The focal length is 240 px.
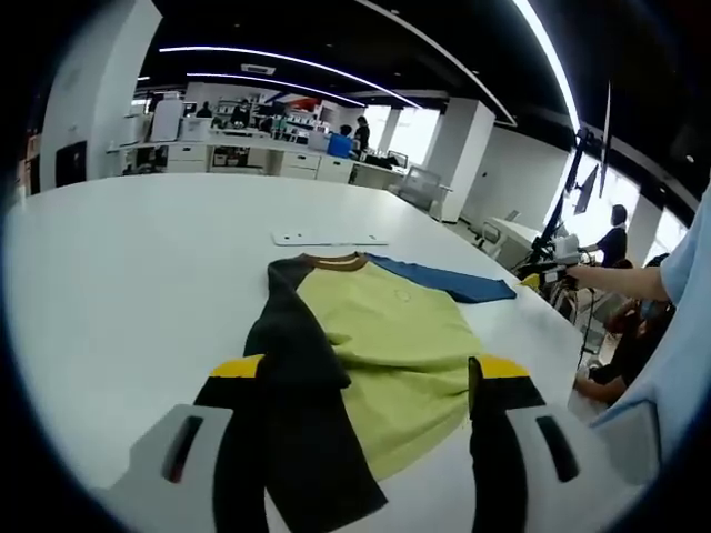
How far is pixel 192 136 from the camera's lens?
1385 mm

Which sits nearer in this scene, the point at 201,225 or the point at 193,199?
the point at 201,225

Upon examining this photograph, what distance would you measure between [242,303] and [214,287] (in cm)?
5.6

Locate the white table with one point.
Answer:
[133,255]

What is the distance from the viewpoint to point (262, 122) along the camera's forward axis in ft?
14.647

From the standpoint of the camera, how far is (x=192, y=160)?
1475 mm

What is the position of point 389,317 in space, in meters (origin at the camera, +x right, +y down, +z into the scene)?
(0.034, 0.084, 0.343)

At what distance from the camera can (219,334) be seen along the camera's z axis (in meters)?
0.226

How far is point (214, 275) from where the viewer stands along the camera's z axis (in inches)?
12.03

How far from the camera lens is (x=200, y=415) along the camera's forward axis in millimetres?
53

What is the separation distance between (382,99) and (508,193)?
4.489 meters

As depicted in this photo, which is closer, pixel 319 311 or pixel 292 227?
pixel 319 311

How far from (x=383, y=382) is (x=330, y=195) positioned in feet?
2.414

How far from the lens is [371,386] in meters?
0.232

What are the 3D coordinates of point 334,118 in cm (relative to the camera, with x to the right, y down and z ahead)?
(-73.2, -332.2, 469.6)

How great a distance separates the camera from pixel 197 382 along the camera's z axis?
0.164 m

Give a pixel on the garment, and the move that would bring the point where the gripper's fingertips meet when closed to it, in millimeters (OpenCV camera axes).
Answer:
[378, 344], offset (18, 55, 159)

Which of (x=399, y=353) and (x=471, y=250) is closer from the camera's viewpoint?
(x=399, y=353)

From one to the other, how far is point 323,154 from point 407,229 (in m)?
1.866
